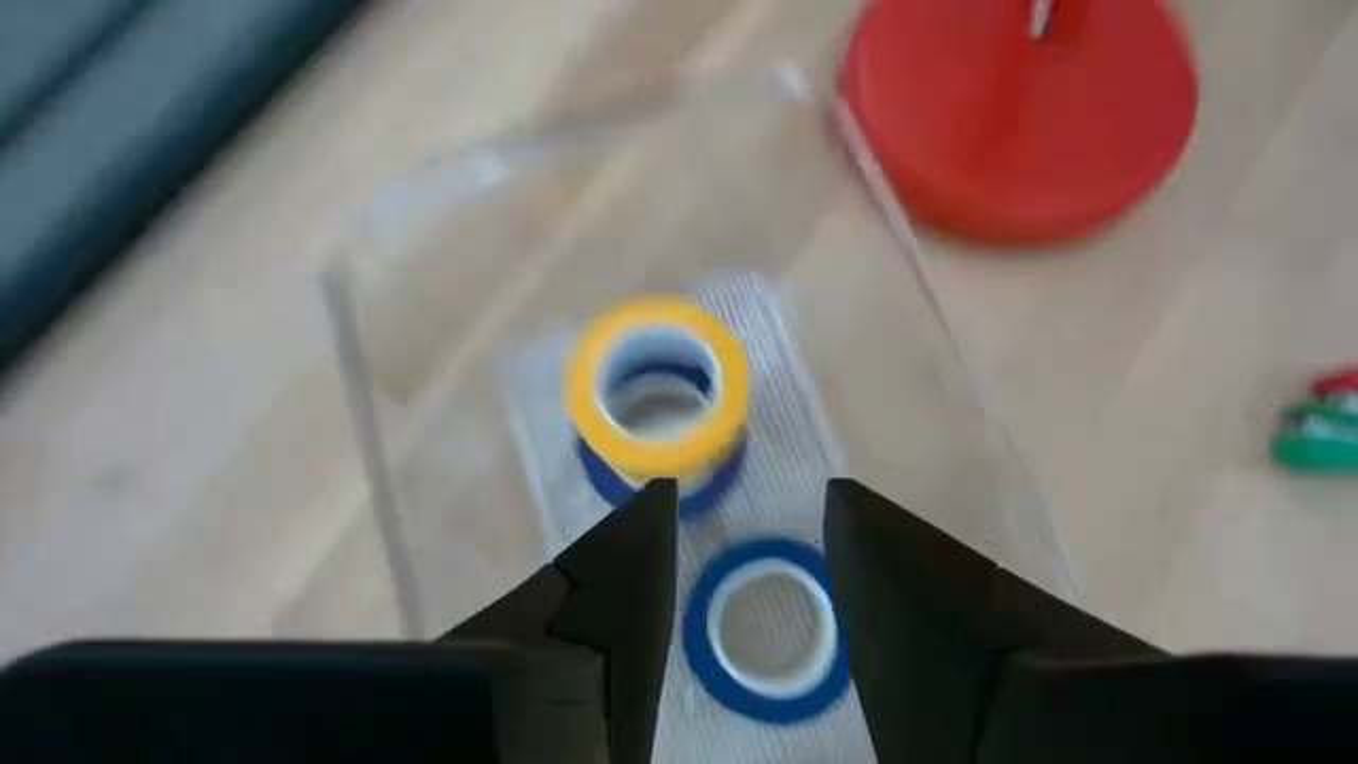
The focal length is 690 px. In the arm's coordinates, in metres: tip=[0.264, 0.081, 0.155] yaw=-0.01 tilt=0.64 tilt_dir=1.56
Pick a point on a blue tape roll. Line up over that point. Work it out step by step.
Blue tape roll: pixel (767, 709)
Spot straight below the gripper: (714, 560)
Gap right in the image ≈ 0.017 m
Gap up in the image ≈ -0.052 m
Image right, in the arm's axes = (cos(yaw), sin(yaw)) = (cos(-0.01), sin(-0.01)) = (1.000, -0.010)
Image up, in the arm's axes = (-sin(yaw), cos(yaw)) = (0.010, 1.000)
Move = gap right × image right + gap up × image up = 0.017 × (1.000, -0.010) + (-0.052) × (0.010, 1.000) = (0.016, -0.052) m
Target = tip + move = (0.264, 0.081) + (0.016, -0.052) = (0.280, 0.029) m
Distance to move = √(0.016² + (-0.052)²) = 0.054 m
Lined up already (within 0.02 m)? 0.054 ≥ 0.02, so no
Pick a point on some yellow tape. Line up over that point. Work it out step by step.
Yellow tape: pixel (675, 457)
Spot straight below the gripper: (714, 560)
Gap right in the image ≈ -0.014 m
Gap up in the image ≈ 0.031 m
Image right, in the arm's axes = (cos(yaw), sin(yaw)) = (cos(-0.01), sin(-0.01)) = (1.000, -0.010)
Image up, in the arm's axes = (-sin(yaw), cos(yaw)) = (0.010, 1.000)
Move = gap right × image right + gap up × image up = -0.014 × (1.000, -0.010) + 0.031 × (0.010, 1.000) = (-0.014, 0.031) m
Target = tip + move = (0.264, 0.081) + (-0.014, 0.031) = (0.250, 0.112) m
Distance to move = √((-0.014)² + 0.031²) = 0.034 m
Lined up already (within 0.02 m)? 0.034 ≥ 0.02, so no
